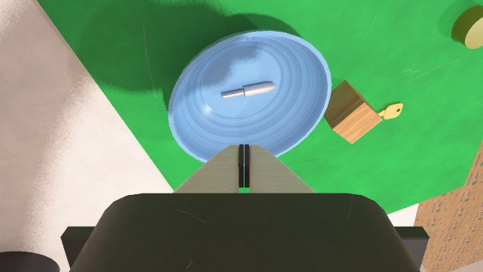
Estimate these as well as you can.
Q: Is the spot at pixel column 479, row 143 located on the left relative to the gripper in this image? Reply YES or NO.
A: NO
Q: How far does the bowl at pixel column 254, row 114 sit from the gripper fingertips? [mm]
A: Measured at the fingertips, my distance to the bowl is 126 millimetres.
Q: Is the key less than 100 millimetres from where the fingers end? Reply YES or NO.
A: NO
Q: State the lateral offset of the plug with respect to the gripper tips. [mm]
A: In the left-right direction, the plug is displaced from the claw by 6 millimetres to the right.
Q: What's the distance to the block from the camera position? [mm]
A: The block has a depth from the camera of 279 millimetres.
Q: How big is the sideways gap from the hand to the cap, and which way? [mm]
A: Centering the tool tip on the cap calls for a sideways translation of 181 millimetres to the right.
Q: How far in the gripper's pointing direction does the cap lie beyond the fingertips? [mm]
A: The forward offset of the cap from the gripper's fingertips along the gripper's axis is 136 millimetres.
